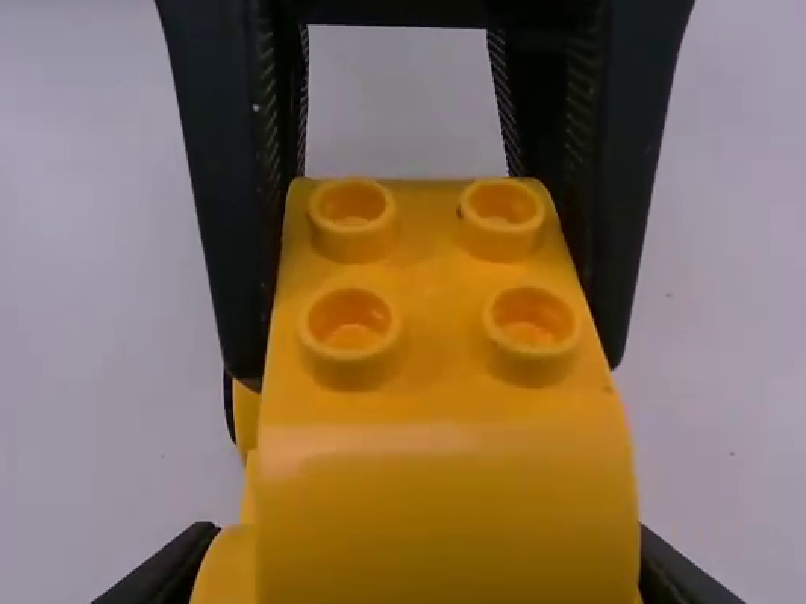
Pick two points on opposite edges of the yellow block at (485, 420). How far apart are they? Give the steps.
True size ~ 3.3 cm
Opposite edges: (257, 433), (622, 413)
Size in the image = sqrt((622 - 257)**2 + (433 - 413)**2) = 366 px
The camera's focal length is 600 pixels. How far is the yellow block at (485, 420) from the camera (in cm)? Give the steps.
Distance from the camera = focal length * true size / size in the image = 600 * 3.3 / 366 = 5.4 cm
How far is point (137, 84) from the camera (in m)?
0.20
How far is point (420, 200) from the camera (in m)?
0.07
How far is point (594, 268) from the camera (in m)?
0.07
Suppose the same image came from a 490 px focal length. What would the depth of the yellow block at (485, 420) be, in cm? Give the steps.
Distance from the camera = focal length * true size / size in the image = 490 * 3.3 / 366 = 4.4 cm
